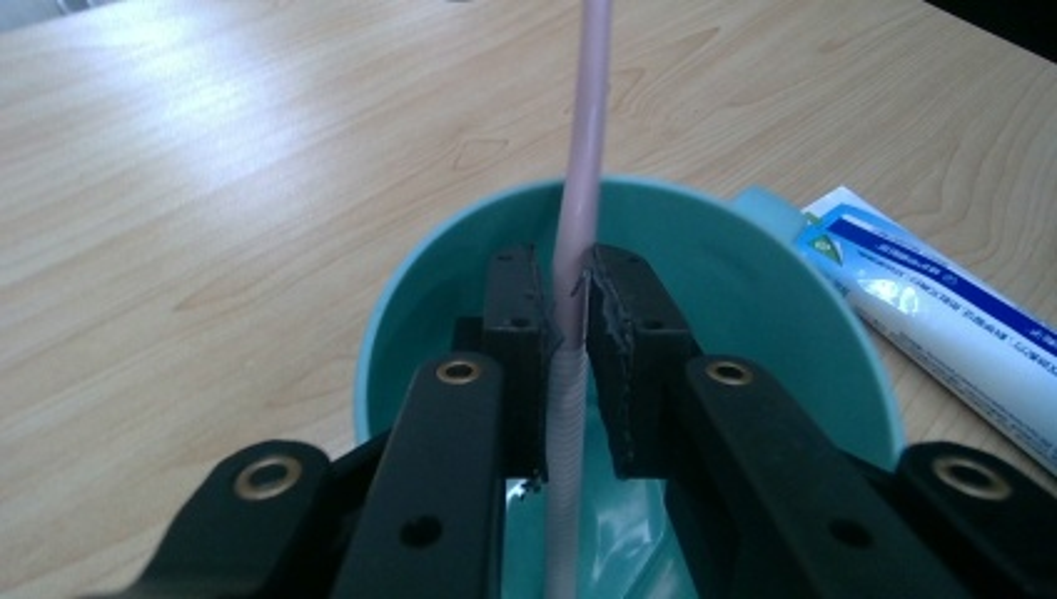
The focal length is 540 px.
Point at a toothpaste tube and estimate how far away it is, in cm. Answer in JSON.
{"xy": [973, 340], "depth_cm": 18.8}
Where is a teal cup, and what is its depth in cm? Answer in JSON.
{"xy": [769, 315], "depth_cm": 11.2}
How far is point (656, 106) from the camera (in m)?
0.28
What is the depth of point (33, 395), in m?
0.18
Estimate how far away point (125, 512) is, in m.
0.16
